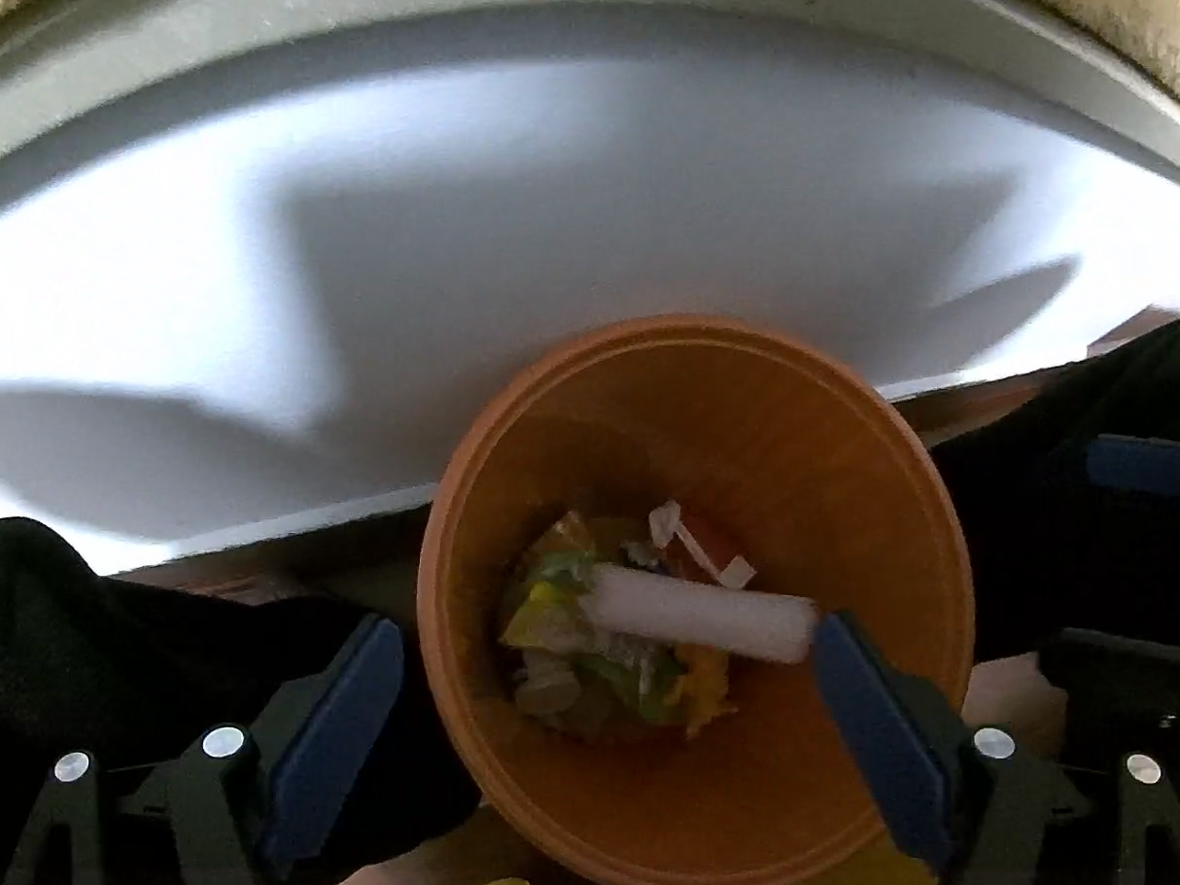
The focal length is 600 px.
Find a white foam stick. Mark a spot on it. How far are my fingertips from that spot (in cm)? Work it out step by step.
Where the fingertips would meet: pixel (609, 623), depth: about 13.1 cm
White foam stick: pixel (744, 622), depth: about 29.4 cm
Forward = object depth - fingertip depth = 29.4 - 13.1 = 16.3 cm
Right of the fingertips: about 6.8 cm
Down from the fingertips: about 4.5 cm
Distance = sqrt(forward^2 + right^2 + down^2) = sqrt(16.3^2 + 6.8^2 + 4.5^2) = 18.2 cm
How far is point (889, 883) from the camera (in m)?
0.227
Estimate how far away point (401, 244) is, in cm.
15.7
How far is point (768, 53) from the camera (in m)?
0.118
